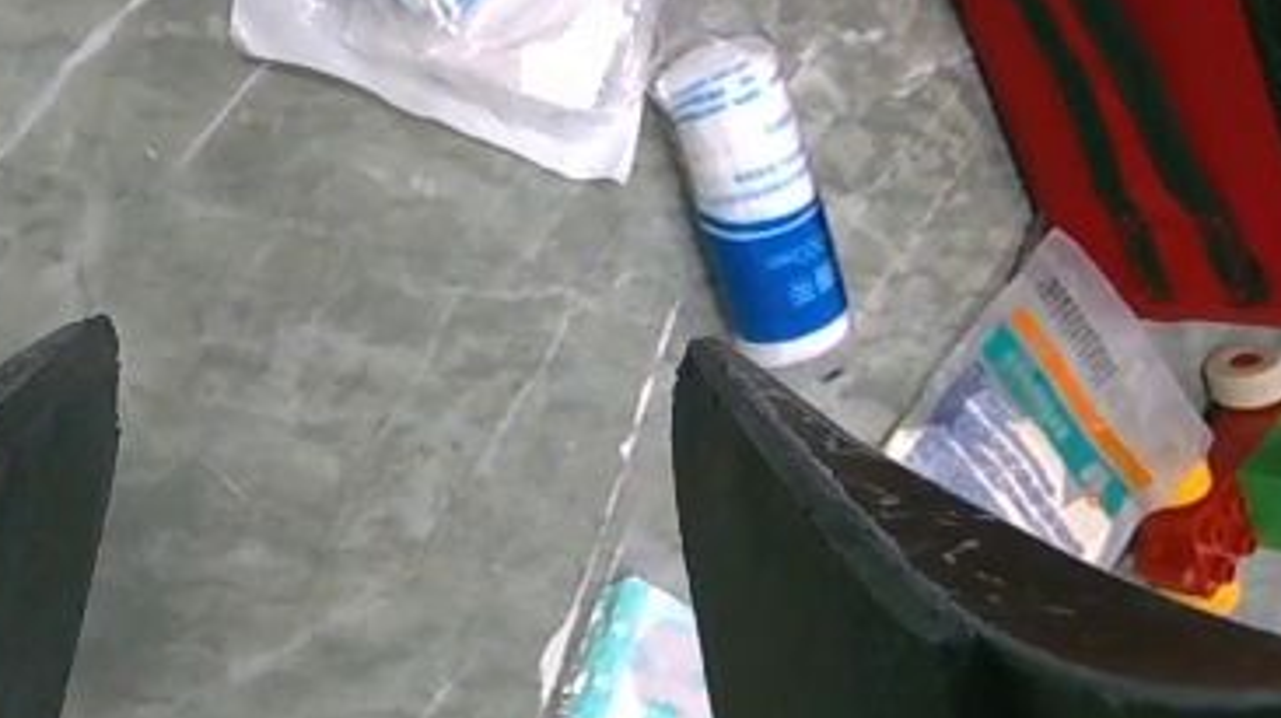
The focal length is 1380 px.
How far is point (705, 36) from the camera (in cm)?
36.0
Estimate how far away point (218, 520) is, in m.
0.292
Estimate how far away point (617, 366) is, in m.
0.353
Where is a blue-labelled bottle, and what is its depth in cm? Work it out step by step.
Position in the image: (768, 239)
Opposite edges: (705, 42), (806, 359)
Apparent span = sqrt((806 - 705)^2 + (359 - 42)^2) = 333 px
Real span: about 8.6 cm
Distance = focal length * real span / apparent span = 1380 * 8.6 / 333 = 35.6 cm
